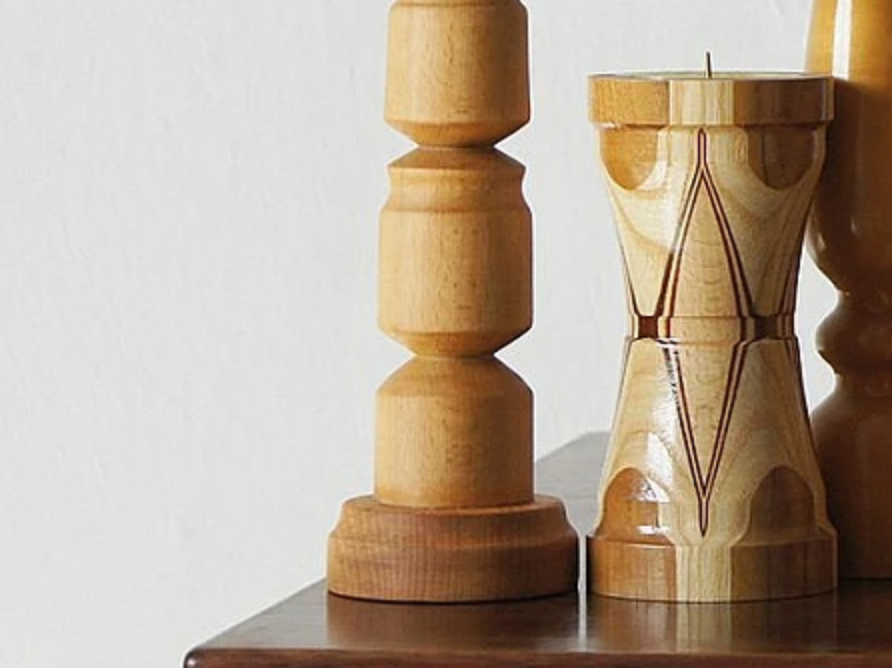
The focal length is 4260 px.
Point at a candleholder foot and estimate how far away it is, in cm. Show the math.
Position in the image: (453, 553)
Edges: (331, 555), (579, 549)
Size in pixels = √((579 - 331)² + (555 - 549)²) = 248 px
True size ≈ 8.0 cm
Depth = focal length × true size / size in pixels = 4260 × 8.0 / 248 = 137.4 cm
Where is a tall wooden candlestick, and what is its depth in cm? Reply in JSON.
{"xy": [457, 247], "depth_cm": 137.1}
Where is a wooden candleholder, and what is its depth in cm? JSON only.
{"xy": [873, 163], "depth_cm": 140.8}
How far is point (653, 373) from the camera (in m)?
1.369
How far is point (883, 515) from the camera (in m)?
1.405
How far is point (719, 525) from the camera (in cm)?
135.6
